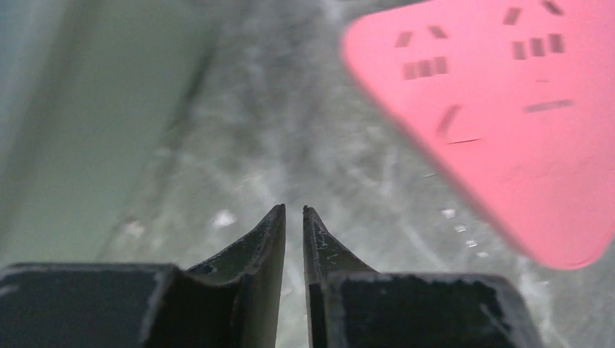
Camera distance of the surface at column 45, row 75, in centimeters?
Close to 9.4 cm.
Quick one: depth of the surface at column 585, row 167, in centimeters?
Close to 11.6 cm.
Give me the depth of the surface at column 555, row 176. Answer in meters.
About 0.118 m from the camera.
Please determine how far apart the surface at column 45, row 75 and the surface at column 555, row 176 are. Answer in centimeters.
Around 17.8 cm.
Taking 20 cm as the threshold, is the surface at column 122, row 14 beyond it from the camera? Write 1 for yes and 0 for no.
0
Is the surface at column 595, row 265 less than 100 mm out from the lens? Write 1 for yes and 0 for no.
0
